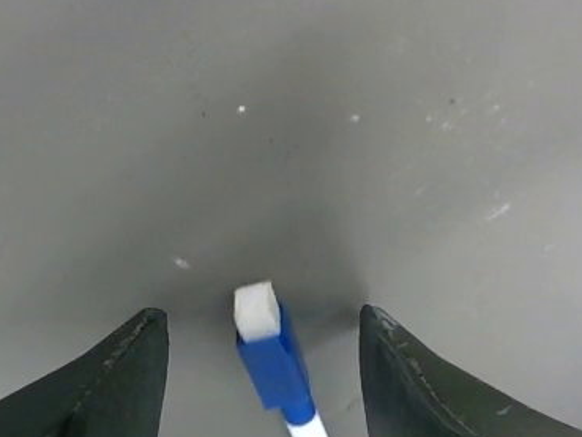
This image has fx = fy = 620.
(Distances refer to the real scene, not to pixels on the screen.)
Calculate the distance from the spot at x=43, y=403 to the spot at x=256, y=18.
Answer: 0.078 metres
Which is farther from the spot the photo was taken from, the spot at x=158, y=209 or the spot at x=38, y=429?
Answer: The spot at x=158, y=209
am i right that the spot at x=43, y=403 is further from camera than the spot at x=256, y=18
Answer yes or no.
Answer: No
Which object, the spot at x=101, y=335 or the spot at x=369, y=76, has more distance to the camera?
Answer: The spot at x=101, y=335
Is the spot at x=341, y=406 in excess of 0.09 metres from the lens? Answer yes or no.
Answer: Yes
